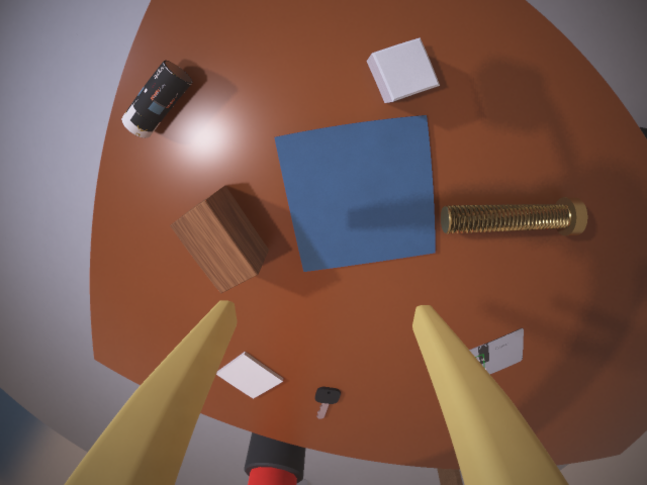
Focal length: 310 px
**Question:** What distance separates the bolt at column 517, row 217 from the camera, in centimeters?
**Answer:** 18.7 cm

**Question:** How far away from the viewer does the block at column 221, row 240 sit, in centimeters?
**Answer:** 18.5 cm

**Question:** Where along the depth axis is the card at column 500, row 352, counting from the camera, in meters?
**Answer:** 0.269 m

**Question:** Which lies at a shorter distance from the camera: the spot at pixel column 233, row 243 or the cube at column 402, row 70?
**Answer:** The cube at column 402, row 70

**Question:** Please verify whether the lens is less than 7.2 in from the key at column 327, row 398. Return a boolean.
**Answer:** False

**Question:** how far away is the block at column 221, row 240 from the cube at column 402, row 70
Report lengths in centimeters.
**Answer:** 14.7 cm

